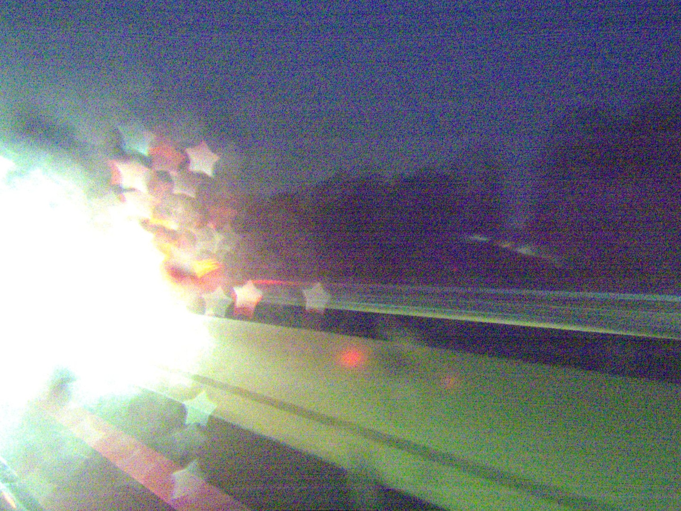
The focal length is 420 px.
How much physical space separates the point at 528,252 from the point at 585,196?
668 centimetres

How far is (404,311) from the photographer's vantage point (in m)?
5.53

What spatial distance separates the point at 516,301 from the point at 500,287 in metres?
4.62

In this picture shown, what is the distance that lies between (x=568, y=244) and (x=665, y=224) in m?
6.23

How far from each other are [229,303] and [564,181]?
36094 millimetres

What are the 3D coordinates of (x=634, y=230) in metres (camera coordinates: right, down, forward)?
(22.63, -1.86, 33.22)

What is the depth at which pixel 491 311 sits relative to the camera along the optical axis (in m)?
17.9

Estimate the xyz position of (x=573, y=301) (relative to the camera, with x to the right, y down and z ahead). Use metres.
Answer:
(14.14, 2.71, 26.12)

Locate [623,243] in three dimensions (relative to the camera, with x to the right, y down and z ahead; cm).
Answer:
(2063, -83, 3145)

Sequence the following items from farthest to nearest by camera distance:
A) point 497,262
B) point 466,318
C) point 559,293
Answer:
point 497,262 → point 559,293 → point 466,318

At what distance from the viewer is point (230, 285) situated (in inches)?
1918

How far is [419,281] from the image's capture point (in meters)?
36.9

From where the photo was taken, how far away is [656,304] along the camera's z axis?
23.5m

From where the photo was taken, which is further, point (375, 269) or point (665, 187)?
point (375, 269)

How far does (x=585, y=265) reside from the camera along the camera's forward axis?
30.2 m

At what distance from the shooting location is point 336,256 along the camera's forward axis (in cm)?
4854

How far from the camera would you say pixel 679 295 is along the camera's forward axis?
22.9 m

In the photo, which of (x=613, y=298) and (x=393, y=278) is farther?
(x=393, y=278)

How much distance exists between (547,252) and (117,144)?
36635 mm

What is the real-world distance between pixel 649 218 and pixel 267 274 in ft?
123

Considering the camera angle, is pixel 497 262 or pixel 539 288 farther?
pixel 497 262

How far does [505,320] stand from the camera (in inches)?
184

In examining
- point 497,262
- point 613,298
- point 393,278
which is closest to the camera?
point 613,298
